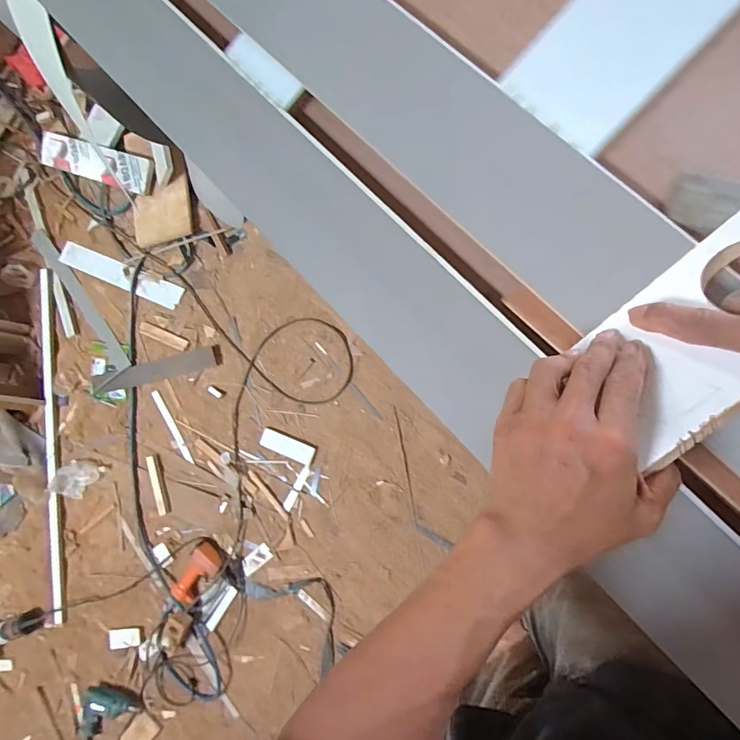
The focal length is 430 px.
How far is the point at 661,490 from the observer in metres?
0.265

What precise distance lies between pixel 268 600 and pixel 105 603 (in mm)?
626

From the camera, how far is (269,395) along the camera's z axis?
1344 millimetres

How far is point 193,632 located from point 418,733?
136.6 cm

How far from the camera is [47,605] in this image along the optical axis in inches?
57.88

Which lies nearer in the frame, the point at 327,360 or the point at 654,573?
the point at 654,573

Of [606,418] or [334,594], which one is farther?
[334,594]

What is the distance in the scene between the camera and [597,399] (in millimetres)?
272

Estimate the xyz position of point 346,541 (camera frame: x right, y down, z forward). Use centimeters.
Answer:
(-6.9, 49.8, 125.4)

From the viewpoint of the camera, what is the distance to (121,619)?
148.9cm

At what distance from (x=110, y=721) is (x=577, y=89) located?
6.431 ft

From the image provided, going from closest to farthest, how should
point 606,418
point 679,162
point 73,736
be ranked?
point 606,418
point 679,162
point 73,736

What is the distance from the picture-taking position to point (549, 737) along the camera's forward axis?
440mm

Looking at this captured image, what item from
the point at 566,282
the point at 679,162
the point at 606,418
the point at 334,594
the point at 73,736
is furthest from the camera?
the point at 73,736

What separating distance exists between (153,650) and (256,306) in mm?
1137

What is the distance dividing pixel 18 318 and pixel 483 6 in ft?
6.374

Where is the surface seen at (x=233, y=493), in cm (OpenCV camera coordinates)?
(-42.7, 38.8, 135.0)

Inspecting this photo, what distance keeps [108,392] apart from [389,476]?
999mm

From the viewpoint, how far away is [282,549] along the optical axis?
130.2 cm

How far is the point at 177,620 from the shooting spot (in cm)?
134.6

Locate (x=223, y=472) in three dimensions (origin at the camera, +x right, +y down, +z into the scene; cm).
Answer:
(-46.4, 32.5, 136.5)

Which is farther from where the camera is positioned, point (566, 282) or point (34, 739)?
point (34, 739)

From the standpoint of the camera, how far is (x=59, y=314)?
1483 millimetres
